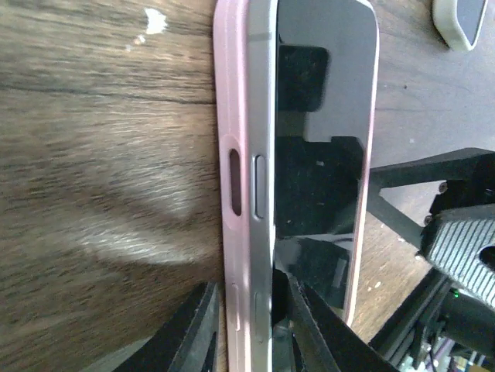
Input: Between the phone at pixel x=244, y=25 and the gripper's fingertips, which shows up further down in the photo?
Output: The gripper's fingertips.
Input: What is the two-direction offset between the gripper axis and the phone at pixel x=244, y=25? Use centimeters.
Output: Left: 0.2 cm / up: 7.6 cm.
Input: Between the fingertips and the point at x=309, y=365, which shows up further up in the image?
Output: The fingertips.
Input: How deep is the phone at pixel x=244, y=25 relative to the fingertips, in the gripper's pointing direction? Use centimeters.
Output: 0.8 cm.
